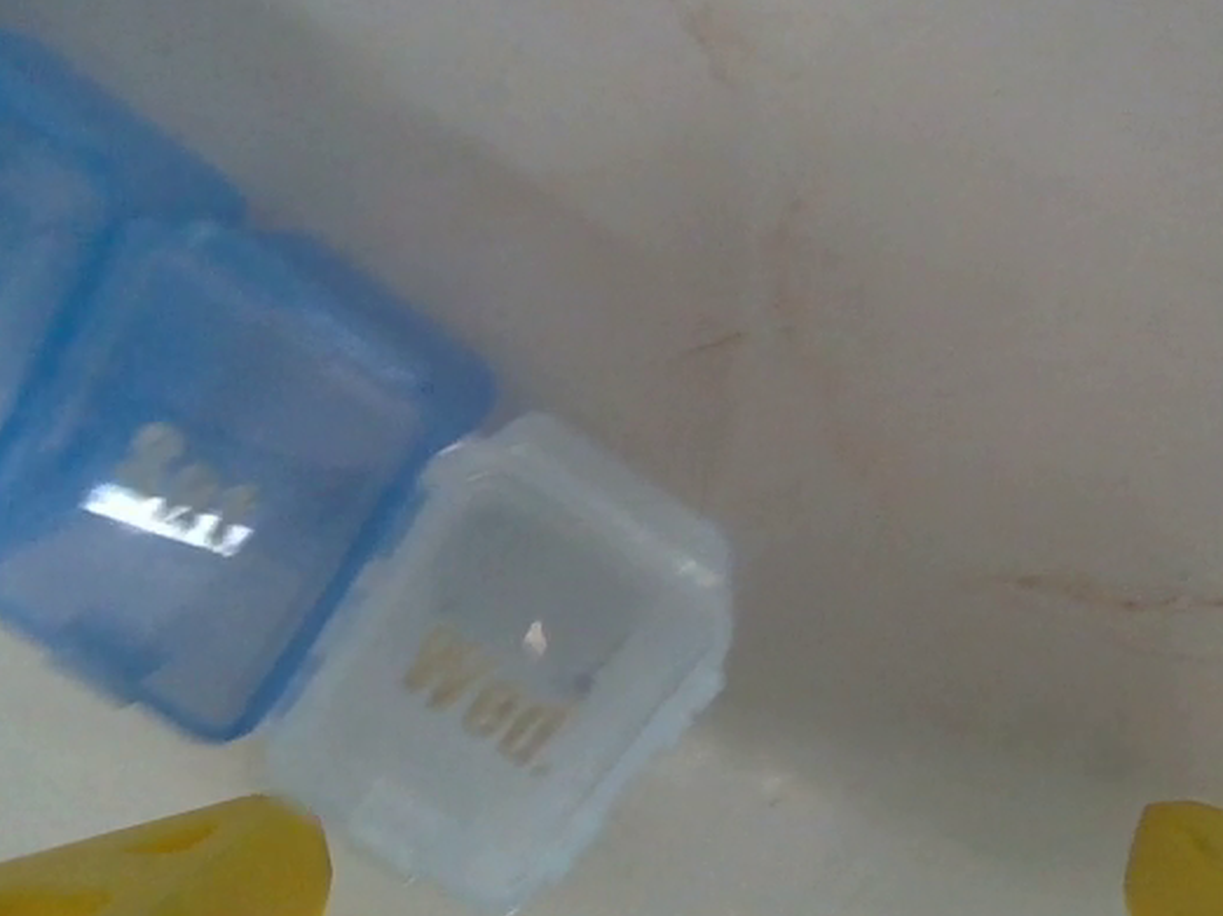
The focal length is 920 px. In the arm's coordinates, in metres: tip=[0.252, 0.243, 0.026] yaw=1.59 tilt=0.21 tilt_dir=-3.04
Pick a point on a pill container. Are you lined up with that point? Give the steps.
Pill container: at (322, 539)
Spot straight below the gripper: (729, 789)
Error right in the image ≈ -0.039 m
Error up in the image ≈ 0.031 m
Image right, in the arm's axes = (cos(yaw), sin(yaw)) = (cos(1.59), sin(1.59)) = (-0.019, 1.000)
Image up, in the arm's axes = (-sin(yaw), cos(yaw)) = (-1.000, -0.019)
Move = error right · image right + error up · image up = -0.039 · (-0.019, 1.000) + 0.031 · (-1.000, -0.019) = (-0.030, -0.040) m
New position = tip + move = (0.252, 0.243) + (-0.030, -0.040) = (0.222, 0.203) m
Length of the move = √((-0.030)² + (-0.040)²) = 0.050 m
Lined up (within 0.02 m)? 0.050 ≥ 0.02, so no
